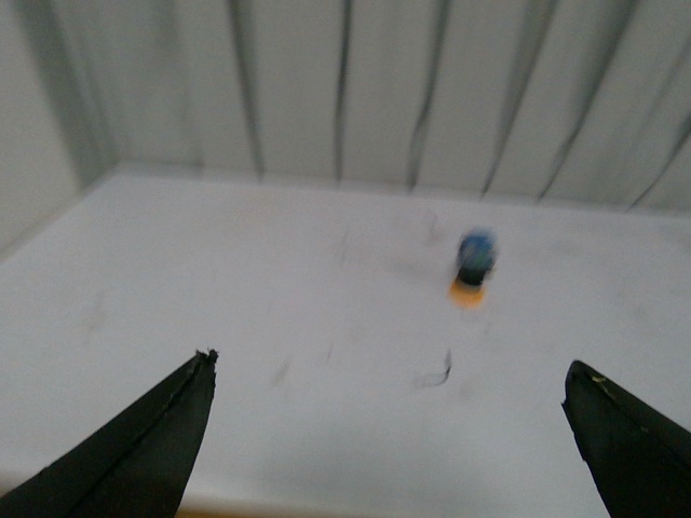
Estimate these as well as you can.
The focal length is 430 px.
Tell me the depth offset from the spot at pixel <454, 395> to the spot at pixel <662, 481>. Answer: Roughly -303 millimeters
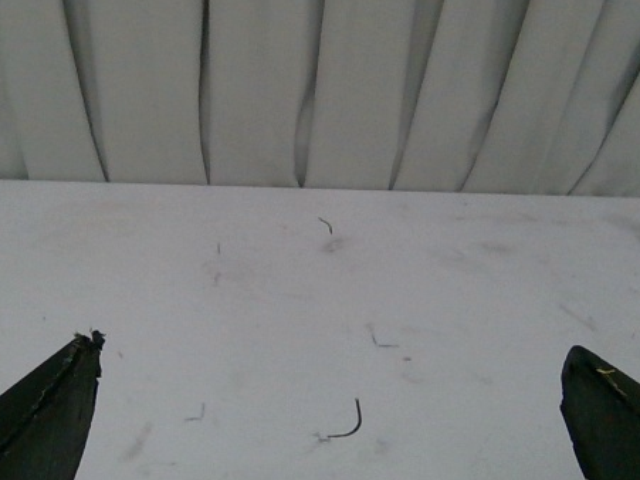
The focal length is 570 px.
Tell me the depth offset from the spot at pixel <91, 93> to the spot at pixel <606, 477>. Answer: Roughly -507 millimeters
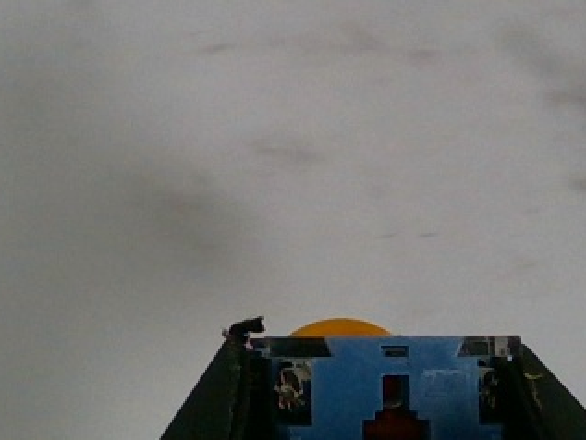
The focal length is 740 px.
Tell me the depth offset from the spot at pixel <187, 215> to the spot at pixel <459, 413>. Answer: Roughly -223 millimeters
